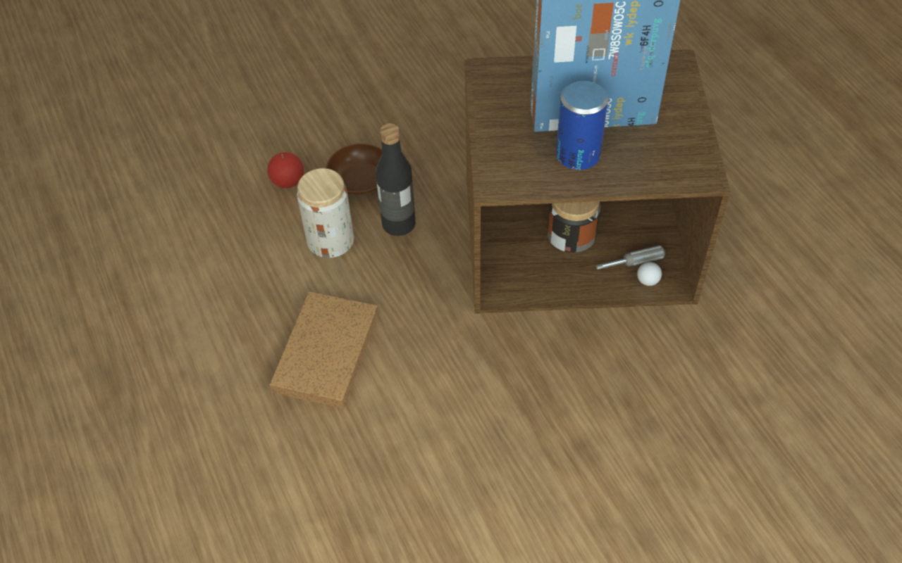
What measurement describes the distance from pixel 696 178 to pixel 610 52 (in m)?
0.224

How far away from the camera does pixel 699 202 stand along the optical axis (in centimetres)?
164.0

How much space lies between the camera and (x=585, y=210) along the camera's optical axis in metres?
1.702

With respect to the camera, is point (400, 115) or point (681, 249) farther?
point (400, 115)

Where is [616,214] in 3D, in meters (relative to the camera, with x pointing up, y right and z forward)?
(0.118, 0.291, 1.825)

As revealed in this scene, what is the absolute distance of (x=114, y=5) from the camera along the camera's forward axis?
7.253 feet

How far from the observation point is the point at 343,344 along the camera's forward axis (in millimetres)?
1656

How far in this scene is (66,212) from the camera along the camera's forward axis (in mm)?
1868

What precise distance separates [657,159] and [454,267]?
0.415m

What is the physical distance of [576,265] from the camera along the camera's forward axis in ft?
5.774

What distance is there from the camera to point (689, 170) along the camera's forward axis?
1.518 metres

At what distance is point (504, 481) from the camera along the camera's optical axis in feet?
5.041

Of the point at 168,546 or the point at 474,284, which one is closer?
the point at 168,546

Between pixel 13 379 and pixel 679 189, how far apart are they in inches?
42.66

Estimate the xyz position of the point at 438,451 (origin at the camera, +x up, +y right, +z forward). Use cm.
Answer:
(-25.7, -1.9, 156.8)

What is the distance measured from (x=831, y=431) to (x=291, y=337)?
0.849 m

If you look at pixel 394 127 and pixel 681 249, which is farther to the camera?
pixel 681 249

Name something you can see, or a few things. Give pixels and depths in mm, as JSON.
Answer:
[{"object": "can", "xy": [581, 124], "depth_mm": 1444}, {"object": "bowl", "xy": [356, 167], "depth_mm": 1913}]
